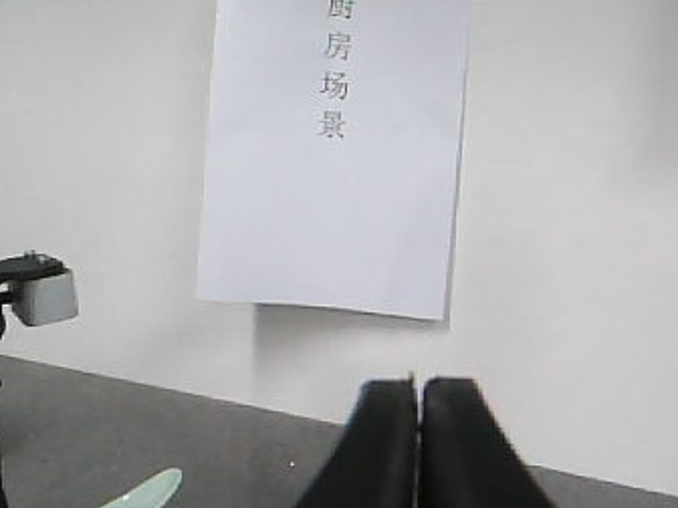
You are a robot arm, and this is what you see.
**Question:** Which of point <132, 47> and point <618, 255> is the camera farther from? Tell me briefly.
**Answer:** Point <132, 47> is farther.

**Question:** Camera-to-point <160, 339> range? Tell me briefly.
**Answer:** 96.9 cm from the camera.

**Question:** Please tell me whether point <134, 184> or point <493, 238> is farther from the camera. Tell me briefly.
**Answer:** The farther one is point <134, 184>.

